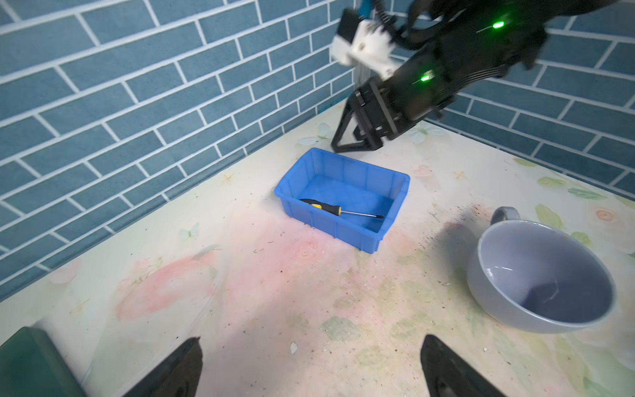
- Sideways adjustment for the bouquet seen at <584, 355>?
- bouquet not found
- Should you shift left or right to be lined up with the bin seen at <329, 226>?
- right
